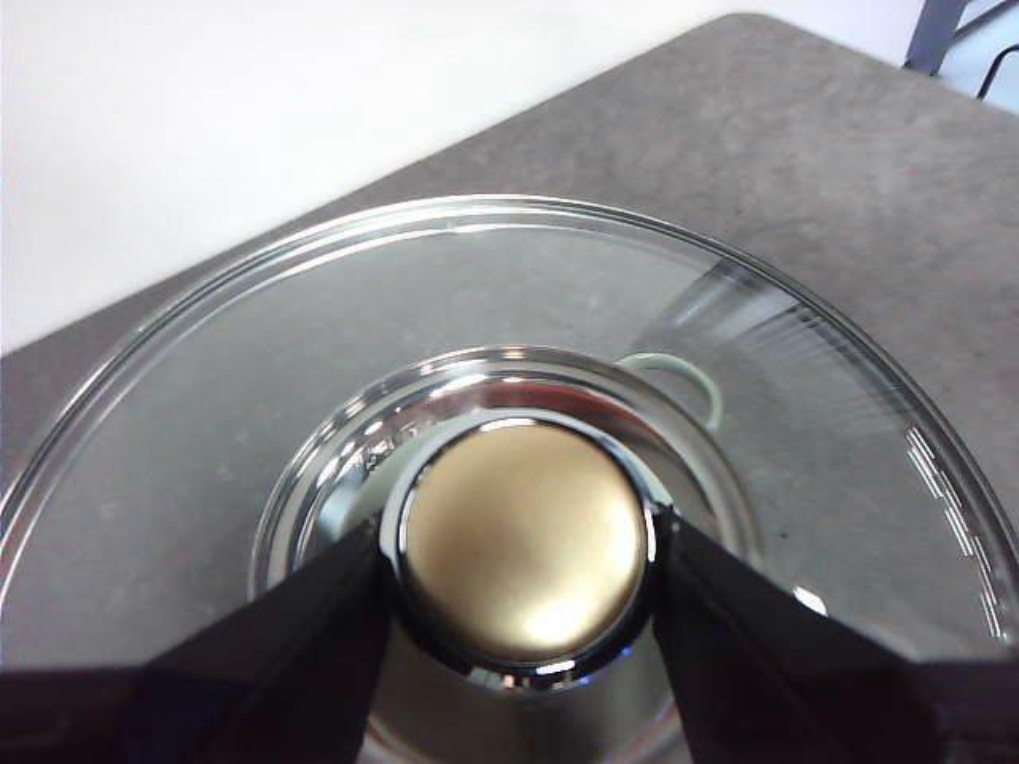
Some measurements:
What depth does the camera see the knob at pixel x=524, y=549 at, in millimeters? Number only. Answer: 107
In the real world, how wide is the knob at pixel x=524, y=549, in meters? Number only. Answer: 0.043
